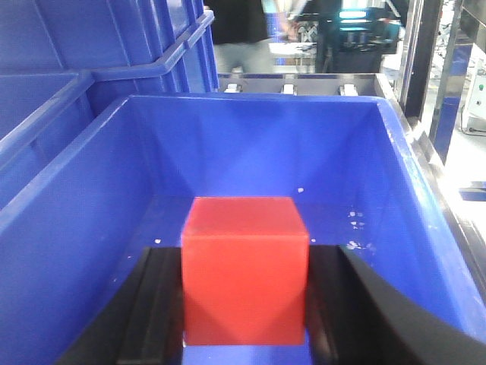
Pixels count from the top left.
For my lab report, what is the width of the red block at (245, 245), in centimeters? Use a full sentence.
Side to side, the width of the red block at (245, 245) is about 3.4 centimeters.
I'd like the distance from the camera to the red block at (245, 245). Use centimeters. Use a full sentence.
The distance from the camera to the red block at (245, 245) is 10.2 centimeters.
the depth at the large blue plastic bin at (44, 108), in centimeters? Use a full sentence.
Seen from the camera, the large blue plastic bin at (44, 108) lies at a depth of 42.6 centimeters.
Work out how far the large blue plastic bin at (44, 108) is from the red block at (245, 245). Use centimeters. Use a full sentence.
The straight-line distance between the large blue plastic bin at (44, 108) and the red block at (245, 245) is 40.4 centimeters.
